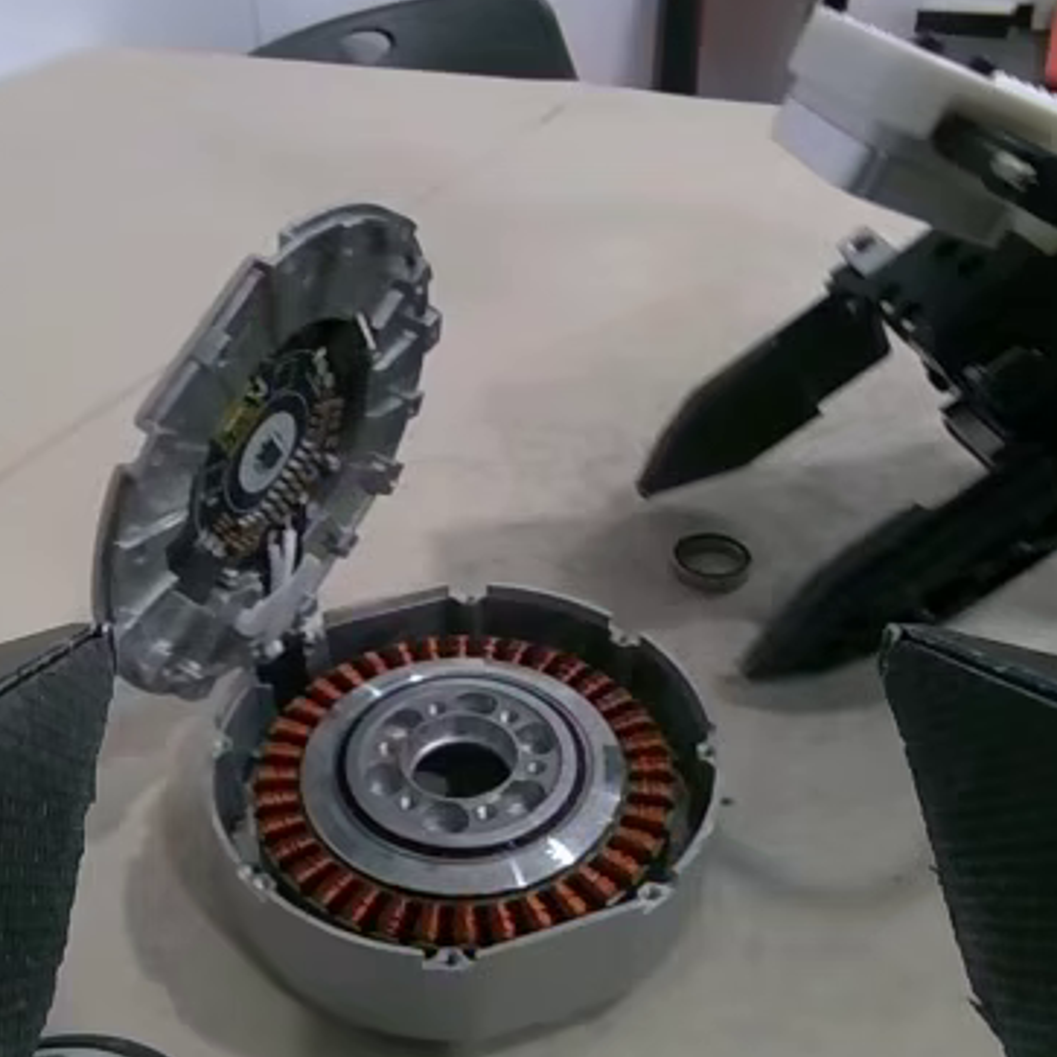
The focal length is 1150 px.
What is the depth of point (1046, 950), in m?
0.077
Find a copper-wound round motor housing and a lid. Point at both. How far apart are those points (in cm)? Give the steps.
Copper-wound round motor housing: at (467, 778), depth: about 20.4 cm
Lid: at (272, 426), depth: about 18.5 cm
Offset across the image: about 6.9 cm
Depth offset = 20.4 - 18.5 = 1.9 cm
Total distance = sqrt(offset across the image^2 + depth offset^2) = sqrt(6.9^2 + 1.9^2) = 7.2 cm
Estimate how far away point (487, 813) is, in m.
0.192
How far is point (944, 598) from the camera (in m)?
0.240
